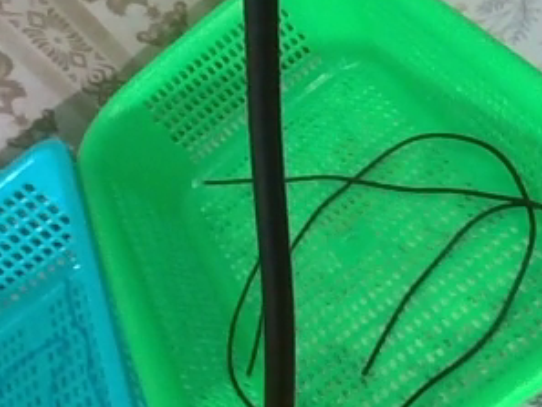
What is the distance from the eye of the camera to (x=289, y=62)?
576 millimetres

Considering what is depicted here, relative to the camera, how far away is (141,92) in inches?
21.59

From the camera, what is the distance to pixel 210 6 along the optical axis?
0.58 metres

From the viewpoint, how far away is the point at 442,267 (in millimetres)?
440

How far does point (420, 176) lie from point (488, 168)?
1.99 inches

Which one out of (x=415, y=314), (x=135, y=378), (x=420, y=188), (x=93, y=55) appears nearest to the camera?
(x=135, y=378)

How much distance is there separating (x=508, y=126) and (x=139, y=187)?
0.28 metres

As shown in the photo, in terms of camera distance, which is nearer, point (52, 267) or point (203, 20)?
point (203, 20)

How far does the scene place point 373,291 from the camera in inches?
18.03

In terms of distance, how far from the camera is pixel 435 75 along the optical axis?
0.46 m

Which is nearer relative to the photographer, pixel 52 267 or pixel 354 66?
pixel 354 66

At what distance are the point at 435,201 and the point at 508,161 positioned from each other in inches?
2.33

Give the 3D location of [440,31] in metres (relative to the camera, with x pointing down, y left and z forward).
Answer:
(-0.101, -0.100, 0.420)

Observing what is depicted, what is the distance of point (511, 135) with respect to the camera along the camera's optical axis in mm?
406

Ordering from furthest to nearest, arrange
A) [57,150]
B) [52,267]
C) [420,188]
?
[52,267], [57,150], [420,188]

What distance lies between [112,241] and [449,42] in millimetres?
245

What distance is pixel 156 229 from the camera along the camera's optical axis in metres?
0.52

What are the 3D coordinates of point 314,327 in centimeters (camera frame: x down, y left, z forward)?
(8.0, -2.8, 46.6)

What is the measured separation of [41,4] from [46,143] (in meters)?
0.10

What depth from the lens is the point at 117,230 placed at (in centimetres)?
47.9

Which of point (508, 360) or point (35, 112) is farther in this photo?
point (35, 112)

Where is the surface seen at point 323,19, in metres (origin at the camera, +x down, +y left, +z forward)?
(-0.143, -0.041, 0.552)

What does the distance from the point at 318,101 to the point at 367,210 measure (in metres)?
0.12
